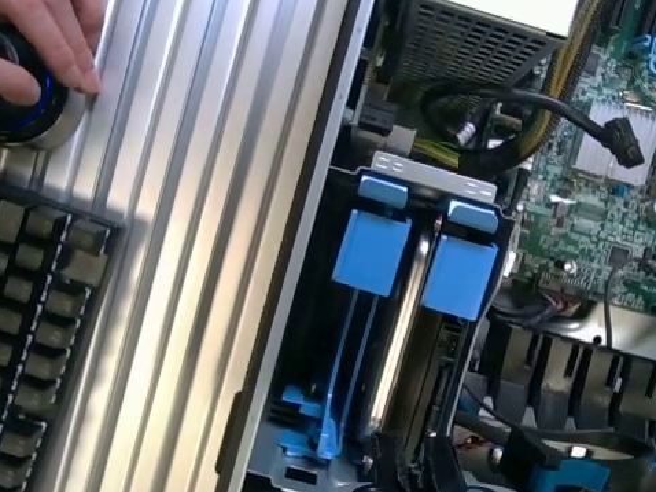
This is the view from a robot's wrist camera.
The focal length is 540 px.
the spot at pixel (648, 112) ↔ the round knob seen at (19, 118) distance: 362 millimetres.
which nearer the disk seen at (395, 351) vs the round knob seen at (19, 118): The disk.
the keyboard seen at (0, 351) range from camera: 319 millimetres.
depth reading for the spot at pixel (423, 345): 193 millimetres.
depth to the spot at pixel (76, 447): 360 millimetres.
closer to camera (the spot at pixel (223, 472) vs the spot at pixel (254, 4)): The spot at pixel (223, 472).
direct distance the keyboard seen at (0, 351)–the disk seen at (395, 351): 245 millimetres.
